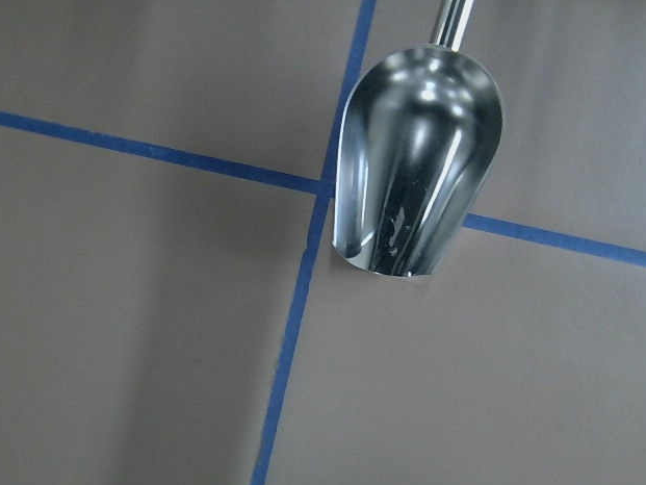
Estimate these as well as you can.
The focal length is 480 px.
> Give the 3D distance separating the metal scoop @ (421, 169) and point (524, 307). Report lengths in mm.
124
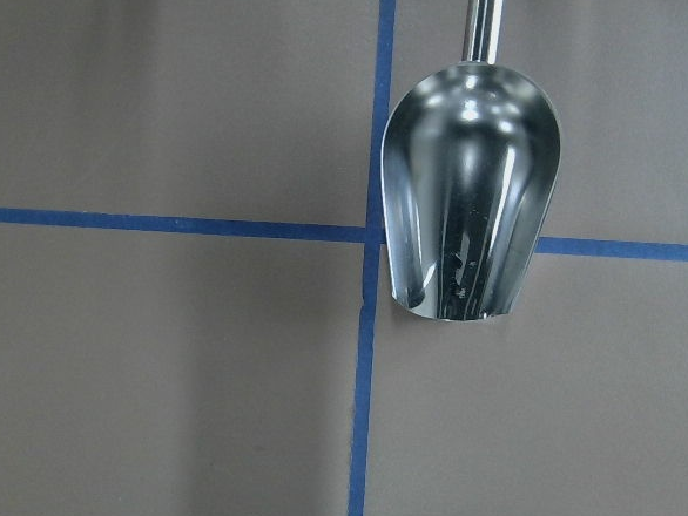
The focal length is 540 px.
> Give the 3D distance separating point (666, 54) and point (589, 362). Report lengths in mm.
192
